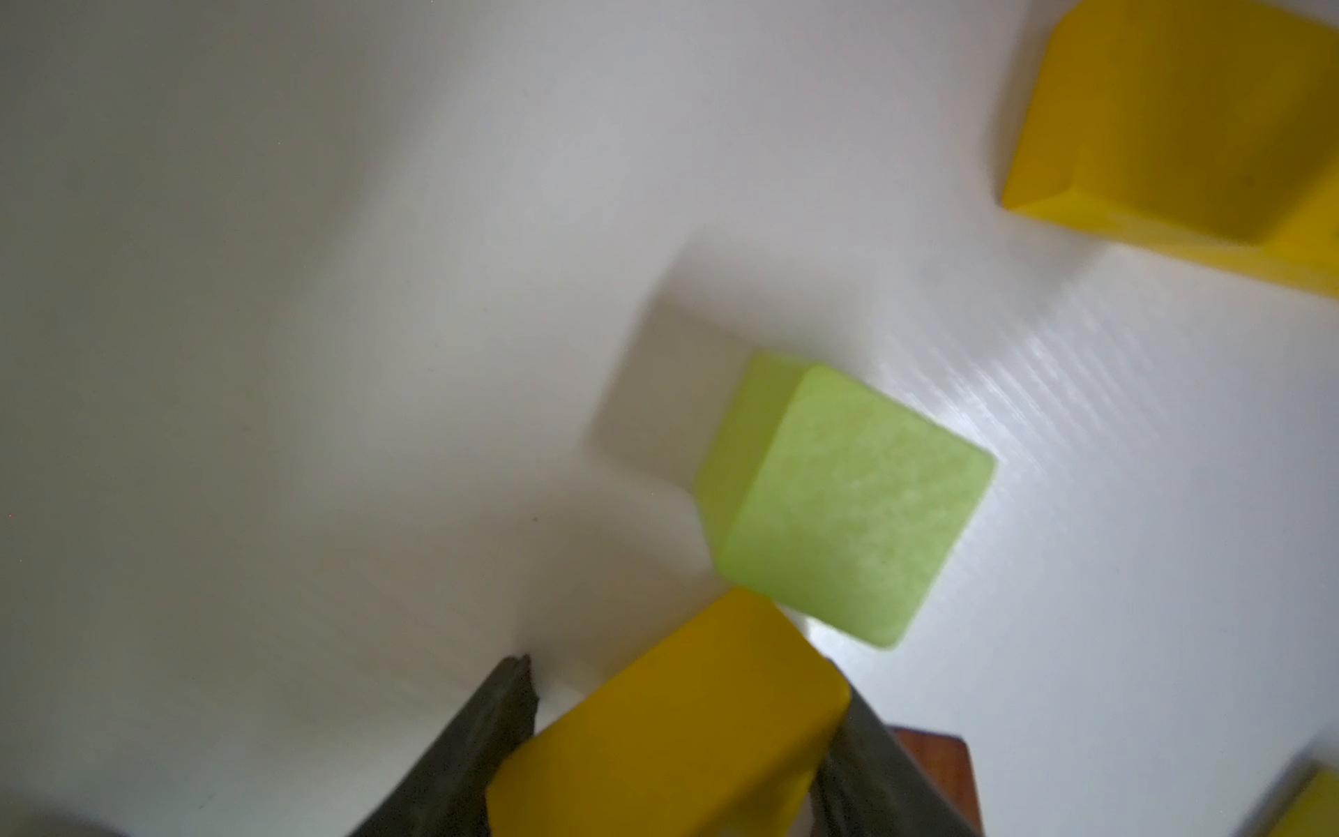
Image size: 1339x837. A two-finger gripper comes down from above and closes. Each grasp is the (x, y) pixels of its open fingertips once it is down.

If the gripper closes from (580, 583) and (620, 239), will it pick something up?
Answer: No

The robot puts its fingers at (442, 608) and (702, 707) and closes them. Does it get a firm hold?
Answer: No

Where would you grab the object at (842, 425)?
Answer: [[702, 647], [953, 265]]

